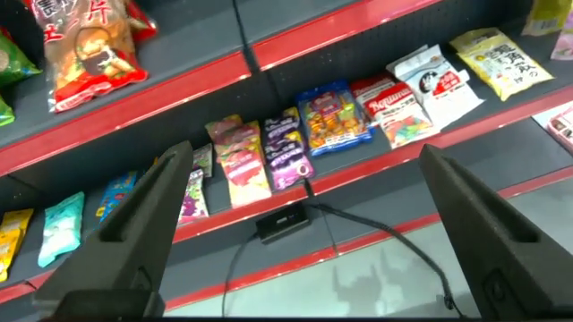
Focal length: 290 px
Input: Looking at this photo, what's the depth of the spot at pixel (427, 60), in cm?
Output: Roughly 81 centimeters
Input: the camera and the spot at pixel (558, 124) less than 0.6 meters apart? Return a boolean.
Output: False
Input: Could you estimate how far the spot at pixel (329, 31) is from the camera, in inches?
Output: Roughly 17 inches
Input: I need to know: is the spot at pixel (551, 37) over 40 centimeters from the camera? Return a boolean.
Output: True
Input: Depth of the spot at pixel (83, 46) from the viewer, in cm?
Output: Roughly 46 centimeters
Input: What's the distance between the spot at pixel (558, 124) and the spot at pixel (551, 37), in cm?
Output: Roughly 40 centimeters
